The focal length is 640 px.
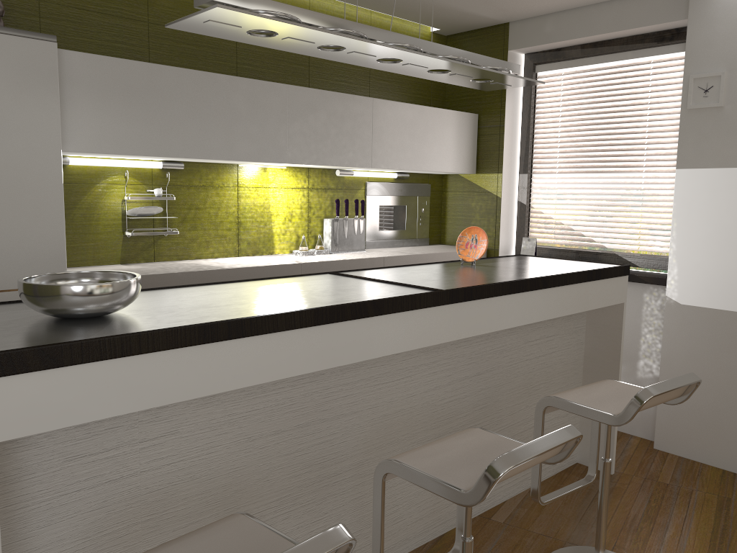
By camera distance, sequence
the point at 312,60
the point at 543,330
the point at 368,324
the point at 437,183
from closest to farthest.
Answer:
1. the point at 368,324
2. the point at 543,330
3. the point at 312,60
4. the point at 437,183

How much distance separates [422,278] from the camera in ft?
8.73

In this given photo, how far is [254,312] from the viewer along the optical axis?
1844 mm

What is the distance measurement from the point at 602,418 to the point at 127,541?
61.6 inches

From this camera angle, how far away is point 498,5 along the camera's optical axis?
403 centimetres

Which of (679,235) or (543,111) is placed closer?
(679,235)

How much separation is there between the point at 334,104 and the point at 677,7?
6.65ft

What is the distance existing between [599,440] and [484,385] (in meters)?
0.53

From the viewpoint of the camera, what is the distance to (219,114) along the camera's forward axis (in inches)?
128

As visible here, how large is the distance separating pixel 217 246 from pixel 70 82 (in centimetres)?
123

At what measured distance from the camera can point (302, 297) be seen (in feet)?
7.01

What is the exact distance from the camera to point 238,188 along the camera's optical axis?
3.76 meters

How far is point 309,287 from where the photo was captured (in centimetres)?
235

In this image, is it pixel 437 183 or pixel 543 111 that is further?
pixel 437 183

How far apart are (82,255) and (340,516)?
1852 mm

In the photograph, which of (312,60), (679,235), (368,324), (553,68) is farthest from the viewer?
(553,68)

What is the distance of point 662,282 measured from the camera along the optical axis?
12.3 ft

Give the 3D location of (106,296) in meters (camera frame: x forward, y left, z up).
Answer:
(1.66, 0.68, -0.05)

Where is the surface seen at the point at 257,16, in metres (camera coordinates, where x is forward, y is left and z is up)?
(1.88, 0.33, 0.76)

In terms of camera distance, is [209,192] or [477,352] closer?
[477,352]

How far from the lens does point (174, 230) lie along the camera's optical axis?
11.5ft

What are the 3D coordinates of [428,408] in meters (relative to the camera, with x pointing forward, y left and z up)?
(2.64, -0.25, -0.55)

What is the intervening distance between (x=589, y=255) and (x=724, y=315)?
1.01m
